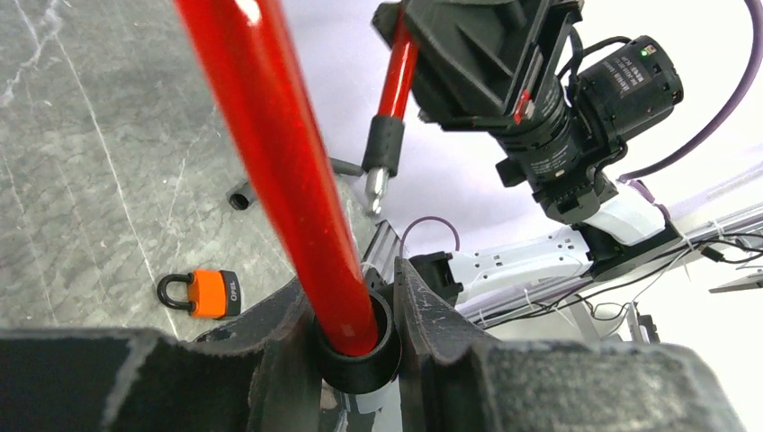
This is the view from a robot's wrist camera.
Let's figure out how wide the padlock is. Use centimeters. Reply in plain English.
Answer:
Around 4.1 cm, I'd say.
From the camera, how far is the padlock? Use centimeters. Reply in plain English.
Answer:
Roughly 35.2 cm from the viewpoint.
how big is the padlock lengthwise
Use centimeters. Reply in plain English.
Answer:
Probably 7.1 cm.
